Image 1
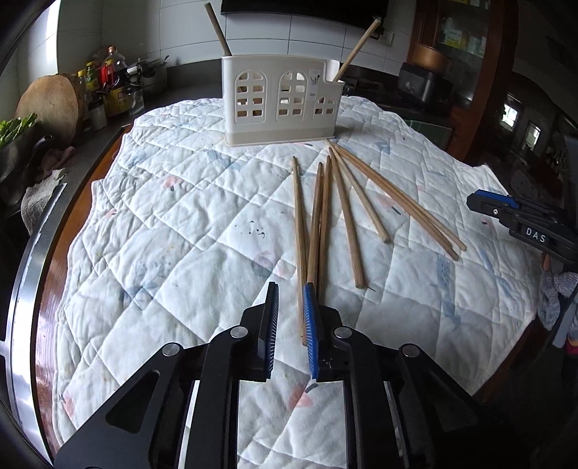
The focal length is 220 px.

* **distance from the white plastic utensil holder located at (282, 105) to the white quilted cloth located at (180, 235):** 23 centimeters.
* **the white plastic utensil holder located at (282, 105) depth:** 29 centimeters.
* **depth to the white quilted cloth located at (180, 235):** 20 centimeters.
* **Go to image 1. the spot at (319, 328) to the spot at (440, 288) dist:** 16 centimeters.
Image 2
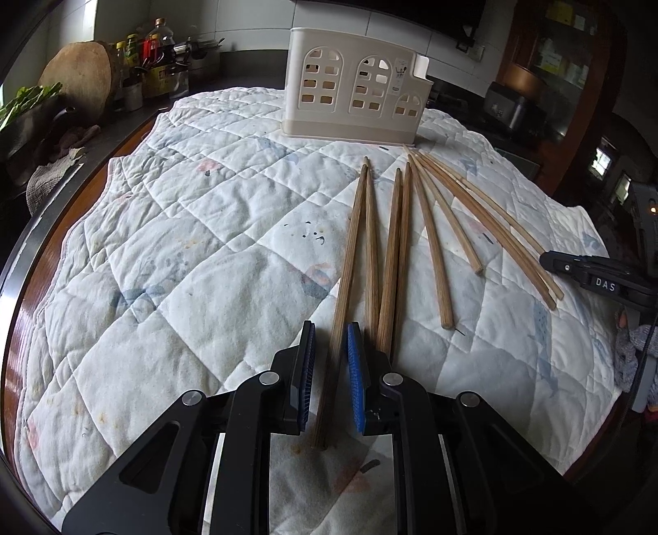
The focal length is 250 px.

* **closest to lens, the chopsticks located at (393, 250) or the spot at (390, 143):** The chopsticks located at (393, 250).
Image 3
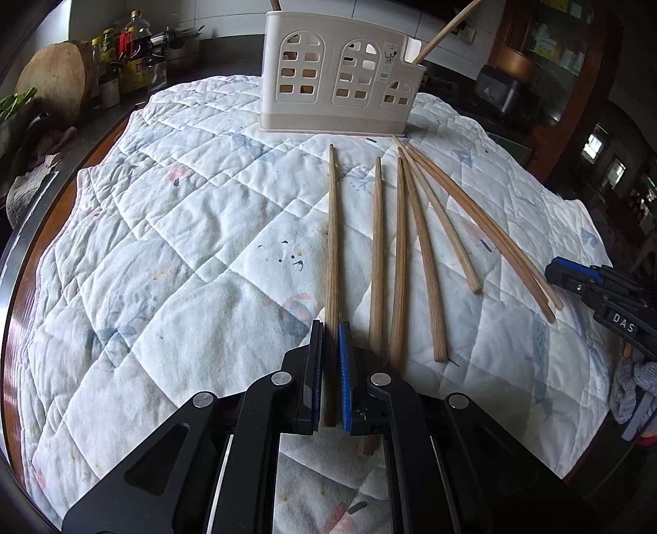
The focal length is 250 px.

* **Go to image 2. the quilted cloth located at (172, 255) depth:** 14 centimeters.
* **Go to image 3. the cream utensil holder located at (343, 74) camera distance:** 21 centimeters.
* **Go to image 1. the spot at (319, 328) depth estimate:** 8 centimeters.
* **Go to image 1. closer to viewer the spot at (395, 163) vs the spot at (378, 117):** The spot at (395, 163).
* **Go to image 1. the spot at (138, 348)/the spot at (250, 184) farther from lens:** The spot at (250, 184).
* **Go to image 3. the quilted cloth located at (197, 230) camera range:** 15 centimeters.
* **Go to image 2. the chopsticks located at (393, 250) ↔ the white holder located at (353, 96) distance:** 21 centimeters.
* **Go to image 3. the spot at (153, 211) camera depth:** 16 centimeters.
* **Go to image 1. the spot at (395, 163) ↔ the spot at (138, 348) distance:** 41 centimeters.
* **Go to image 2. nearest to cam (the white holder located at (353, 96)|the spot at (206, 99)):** The white holder located at (353, 96).
